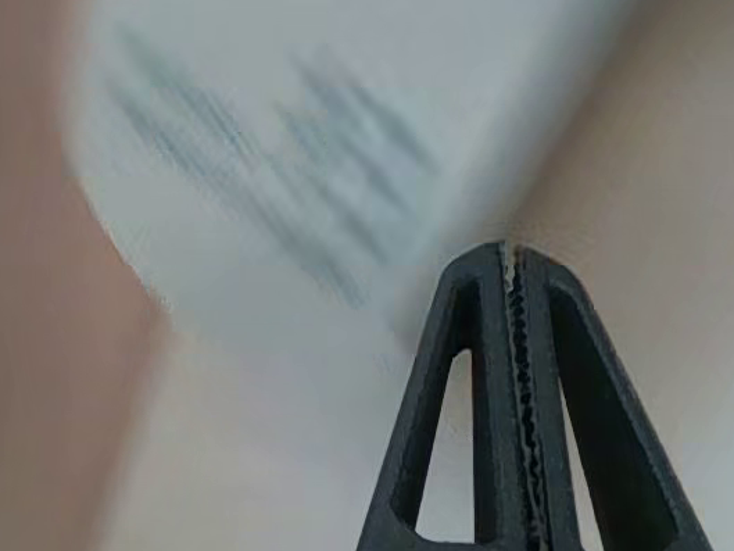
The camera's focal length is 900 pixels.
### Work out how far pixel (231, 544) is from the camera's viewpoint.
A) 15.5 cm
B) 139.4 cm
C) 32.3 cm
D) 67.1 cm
C)

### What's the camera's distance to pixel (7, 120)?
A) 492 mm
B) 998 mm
A)

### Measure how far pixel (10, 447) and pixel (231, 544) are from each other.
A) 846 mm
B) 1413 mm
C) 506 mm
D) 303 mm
D)

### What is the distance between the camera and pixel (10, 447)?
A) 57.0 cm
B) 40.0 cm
A)

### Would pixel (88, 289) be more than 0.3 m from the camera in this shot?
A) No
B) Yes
B)

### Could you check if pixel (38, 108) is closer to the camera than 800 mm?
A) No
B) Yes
B)

